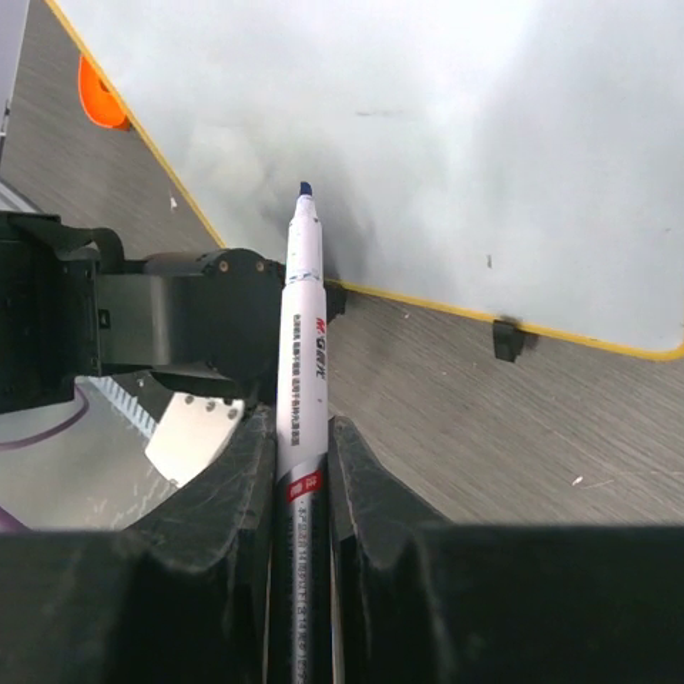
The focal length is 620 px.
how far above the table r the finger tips 286mm
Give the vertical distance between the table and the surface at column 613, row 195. 123mm
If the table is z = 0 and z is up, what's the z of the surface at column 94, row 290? 252mm
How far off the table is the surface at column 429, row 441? 0mm
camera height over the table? 402mm
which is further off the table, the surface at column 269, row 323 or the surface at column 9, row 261 the surface at column 9, row 261
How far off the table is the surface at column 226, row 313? 221mm
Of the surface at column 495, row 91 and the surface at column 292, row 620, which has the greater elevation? the surface at column 292, row 620
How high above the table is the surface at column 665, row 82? 168mm
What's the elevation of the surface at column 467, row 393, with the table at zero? 0mm
